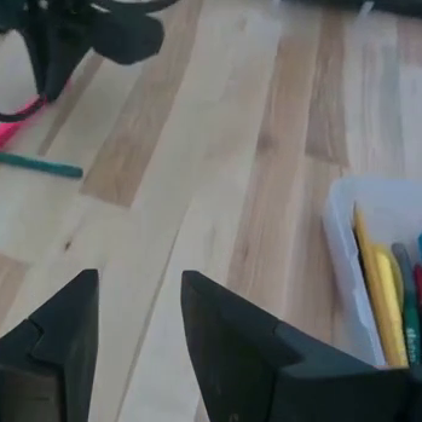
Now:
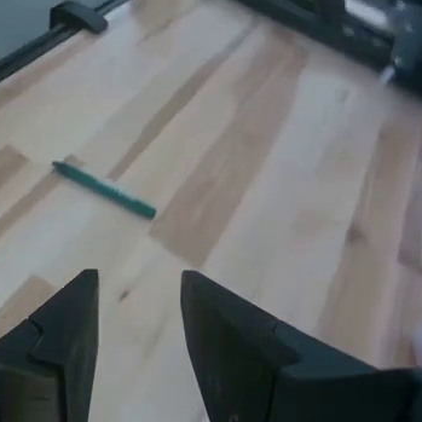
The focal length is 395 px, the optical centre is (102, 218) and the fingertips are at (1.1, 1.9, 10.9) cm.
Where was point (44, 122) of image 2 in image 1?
out of view
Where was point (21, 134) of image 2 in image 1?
out of view
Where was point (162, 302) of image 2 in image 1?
[101, 245]
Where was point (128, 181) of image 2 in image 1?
[55, 152]
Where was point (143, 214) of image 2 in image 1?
[72, 176]
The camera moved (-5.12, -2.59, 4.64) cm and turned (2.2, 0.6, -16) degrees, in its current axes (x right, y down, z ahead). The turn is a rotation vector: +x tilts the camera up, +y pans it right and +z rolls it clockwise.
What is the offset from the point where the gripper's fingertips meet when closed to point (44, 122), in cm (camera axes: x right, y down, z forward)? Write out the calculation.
Match in image 1: out of view, so can't triangulate
Depth by eye ~ 33.4 cm
Right of the camera = (x - centre x) * depth / focal length = (44 - 102) * 33.4 / 395 = -4.9 cm
Down from the camera = (y - centre y) * depth / focal length = (122 - 218) * 33.4 / 395 = -8.1 cm
From the fingertips = (right, down, depth) - fingertips = (-4.9, -8.1, 33.4) - (1.1, 1.9, 10.9) = (-6.0, -10.0, 22.5) cm
Between the fingers? no
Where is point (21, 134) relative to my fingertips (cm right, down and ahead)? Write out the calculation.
Match in image 1: out of view, so can't triangulate
Depth by eye ~ 32.1 cm
Right of the camera = (x - centre x) * depth / focal length = (21 - 102) * 32.1 / 395 = -6.6 cm
Down from the camera = (y - centre y) * depth / focal length = (134 - 218) * 32.1 / 395 = -6.8 cm
From the fingertips = (right, down, depth) - fingertips = (-6.6, -6.8, 32.1) - (1.1, 1.9, 10.9) = (-7.7, -8.7, 21.2) cm
Between the fingers? no
